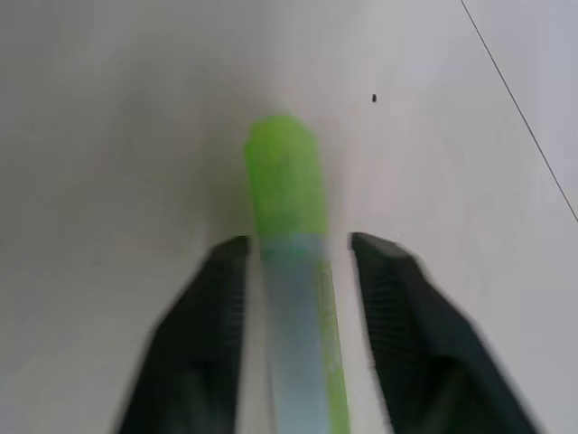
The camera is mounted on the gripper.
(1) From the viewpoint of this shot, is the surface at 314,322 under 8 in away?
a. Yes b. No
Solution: a
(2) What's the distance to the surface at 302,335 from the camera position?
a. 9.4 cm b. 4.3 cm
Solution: a
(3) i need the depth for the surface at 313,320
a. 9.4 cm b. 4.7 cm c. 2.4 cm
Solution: a
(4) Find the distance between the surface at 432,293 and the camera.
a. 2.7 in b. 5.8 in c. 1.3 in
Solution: a
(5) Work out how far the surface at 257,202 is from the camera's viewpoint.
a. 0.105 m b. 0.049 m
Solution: a
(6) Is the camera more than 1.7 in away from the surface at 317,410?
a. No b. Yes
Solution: b
